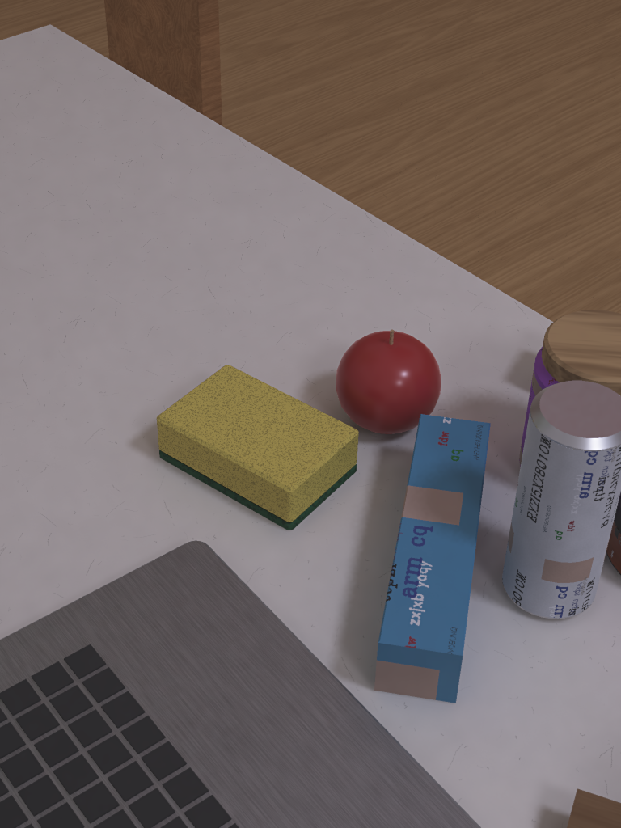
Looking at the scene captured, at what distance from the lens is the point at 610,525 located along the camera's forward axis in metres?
0.68

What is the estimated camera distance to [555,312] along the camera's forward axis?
88.91 inches

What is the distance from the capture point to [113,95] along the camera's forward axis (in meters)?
1.18

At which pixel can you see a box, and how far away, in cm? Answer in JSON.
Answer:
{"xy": [433, 562], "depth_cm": 69.4}

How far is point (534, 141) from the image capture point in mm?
2724

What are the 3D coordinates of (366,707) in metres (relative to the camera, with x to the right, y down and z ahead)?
(0.029, 0.152, 0.671)

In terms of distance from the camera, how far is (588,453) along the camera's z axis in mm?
632

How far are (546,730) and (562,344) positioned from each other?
0.22 meters

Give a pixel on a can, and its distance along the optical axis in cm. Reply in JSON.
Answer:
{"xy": [564, 499], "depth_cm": 65.4}

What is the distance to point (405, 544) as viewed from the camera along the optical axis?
0.70 meters

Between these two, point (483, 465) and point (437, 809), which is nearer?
point (437, 809)

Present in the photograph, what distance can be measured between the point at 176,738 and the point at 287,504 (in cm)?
16.4

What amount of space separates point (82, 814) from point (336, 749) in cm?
12.6

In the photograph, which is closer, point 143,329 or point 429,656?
point 429,656

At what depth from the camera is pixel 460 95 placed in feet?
9.45

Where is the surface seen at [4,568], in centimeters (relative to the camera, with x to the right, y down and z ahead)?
(-17.5, 8.8, 74.0)

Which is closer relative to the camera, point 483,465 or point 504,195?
point 483,465

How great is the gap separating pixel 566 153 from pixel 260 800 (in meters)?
2.27

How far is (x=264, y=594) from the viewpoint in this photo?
28.66 inches
